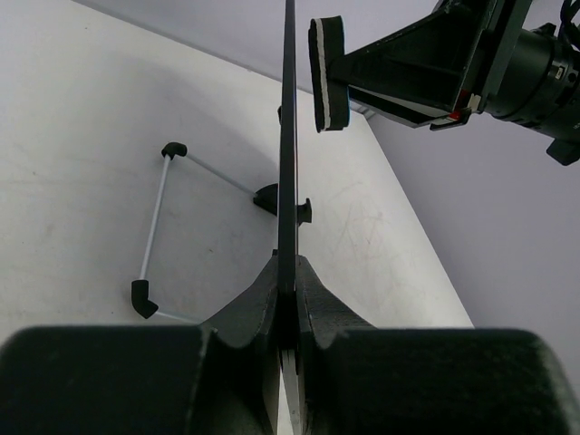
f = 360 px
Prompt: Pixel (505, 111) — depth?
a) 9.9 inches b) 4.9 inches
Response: a

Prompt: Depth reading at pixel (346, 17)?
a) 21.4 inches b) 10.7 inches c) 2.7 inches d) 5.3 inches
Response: a

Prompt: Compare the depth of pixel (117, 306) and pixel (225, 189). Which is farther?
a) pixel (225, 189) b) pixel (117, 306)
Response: a

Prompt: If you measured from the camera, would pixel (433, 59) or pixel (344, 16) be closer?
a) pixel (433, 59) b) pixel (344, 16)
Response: a

